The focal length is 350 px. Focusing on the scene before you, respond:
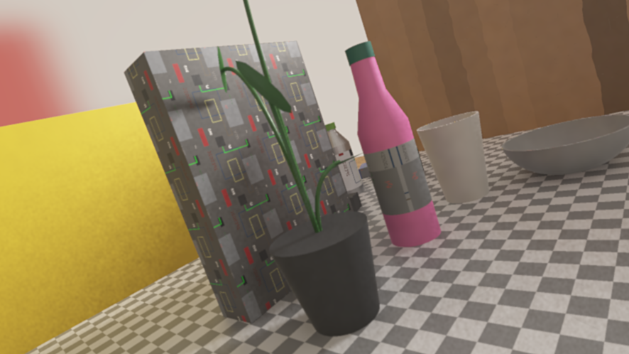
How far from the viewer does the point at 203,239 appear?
35.3 cm

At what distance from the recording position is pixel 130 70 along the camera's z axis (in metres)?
0.334

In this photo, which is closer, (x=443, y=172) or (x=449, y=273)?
(x=449, y=273)

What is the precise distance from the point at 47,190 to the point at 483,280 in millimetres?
885

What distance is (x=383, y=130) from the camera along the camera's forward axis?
375 mm

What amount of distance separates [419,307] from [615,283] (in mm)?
132

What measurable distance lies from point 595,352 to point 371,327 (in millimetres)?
141

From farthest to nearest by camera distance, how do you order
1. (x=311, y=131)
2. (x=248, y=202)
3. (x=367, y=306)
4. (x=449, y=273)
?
(x=311, y=131) → (x=248, y=202) → (x=449, y=273) → (x=367, y=306)

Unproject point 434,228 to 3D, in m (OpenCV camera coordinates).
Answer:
(0.137, 0.059, 0.398)

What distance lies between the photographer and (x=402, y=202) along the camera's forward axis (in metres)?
0.388

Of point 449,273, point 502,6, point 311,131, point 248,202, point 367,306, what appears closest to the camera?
point 367,306

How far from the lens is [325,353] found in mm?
267

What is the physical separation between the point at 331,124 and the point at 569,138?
39.7 cm

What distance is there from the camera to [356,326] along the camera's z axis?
0.279m

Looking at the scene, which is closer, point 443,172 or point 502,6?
point 443,172

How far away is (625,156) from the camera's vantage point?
1.456 feet

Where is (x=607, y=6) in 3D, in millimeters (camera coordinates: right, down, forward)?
(629, -365, 751)

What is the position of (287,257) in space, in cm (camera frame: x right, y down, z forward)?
(-2.1, 6.1, 26.5)

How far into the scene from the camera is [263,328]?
1.091 feet

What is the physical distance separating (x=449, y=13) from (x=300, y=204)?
2.695ft

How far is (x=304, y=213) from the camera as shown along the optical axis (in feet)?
1.380

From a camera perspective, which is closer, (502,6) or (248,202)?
(248,202)

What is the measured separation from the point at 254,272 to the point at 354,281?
12.9cm
